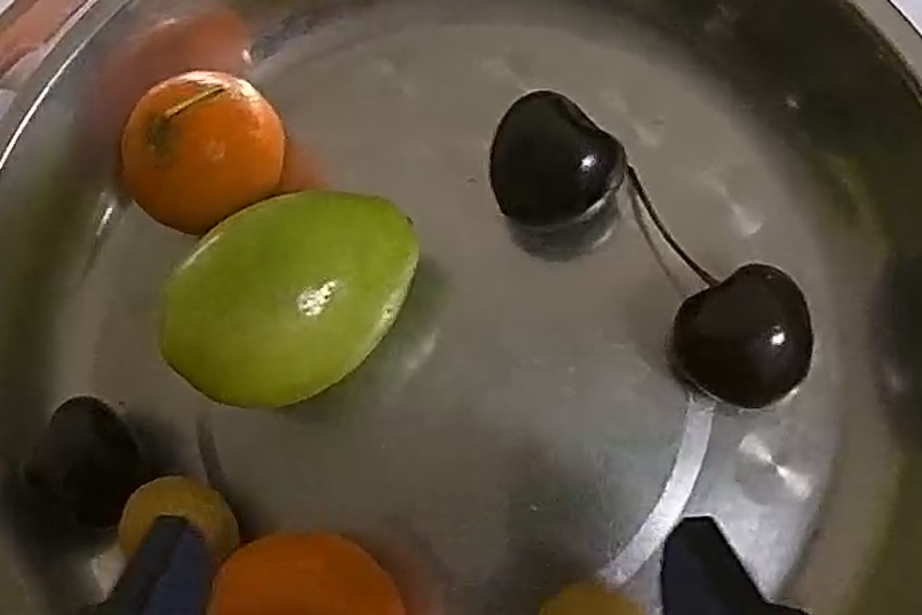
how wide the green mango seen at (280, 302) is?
5.0 centimeters.

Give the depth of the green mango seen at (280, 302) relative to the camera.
15.0 centimeters.

